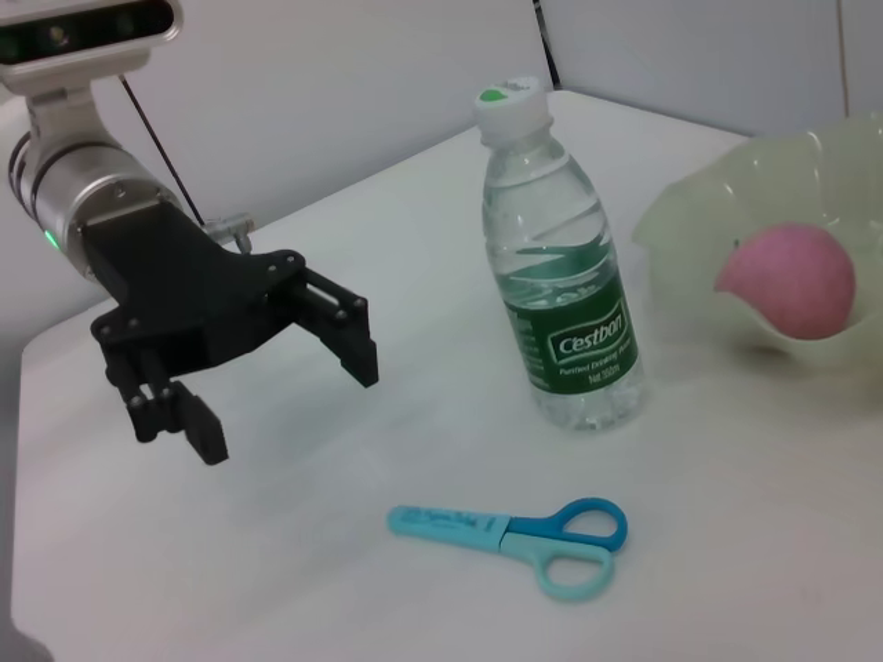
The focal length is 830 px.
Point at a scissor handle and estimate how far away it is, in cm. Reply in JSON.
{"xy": [534, 550], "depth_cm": 37.4}
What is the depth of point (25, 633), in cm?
44.1
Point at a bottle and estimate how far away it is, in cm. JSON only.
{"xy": [547, 231], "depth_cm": 37.6}
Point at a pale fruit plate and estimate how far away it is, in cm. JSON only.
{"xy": [820, 178], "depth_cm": 51.3}
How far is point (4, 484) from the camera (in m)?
0.686
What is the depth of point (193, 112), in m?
0.776
